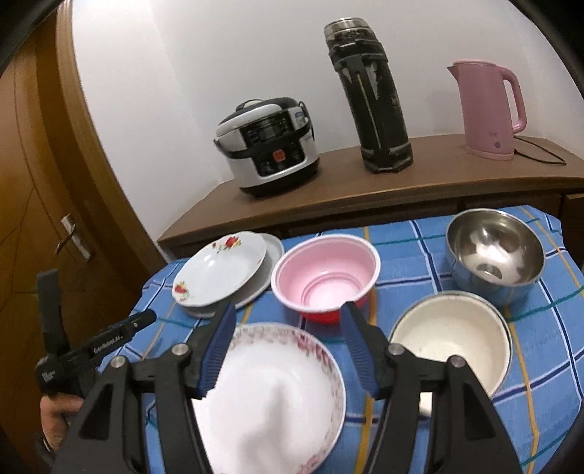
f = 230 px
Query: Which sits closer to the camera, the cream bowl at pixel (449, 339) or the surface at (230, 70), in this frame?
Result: cream bowl at pixel (449, 339)
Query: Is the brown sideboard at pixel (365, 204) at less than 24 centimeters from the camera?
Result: No.
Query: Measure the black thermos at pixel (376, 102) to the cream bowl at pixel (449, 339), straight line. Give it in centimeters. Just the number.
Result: 37.7
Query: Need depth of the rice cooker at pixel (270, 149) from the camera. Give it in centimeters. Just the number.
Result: 41.3
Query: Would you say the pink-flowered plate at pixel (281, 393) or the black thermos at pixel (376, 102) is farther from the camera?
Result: black thermos
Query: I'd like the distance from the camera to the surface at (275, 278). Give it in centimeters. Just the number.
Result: 23.6
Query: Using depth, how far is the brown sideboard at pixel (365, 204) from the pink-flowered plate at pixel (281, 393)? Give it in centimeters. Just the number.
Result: 30.7
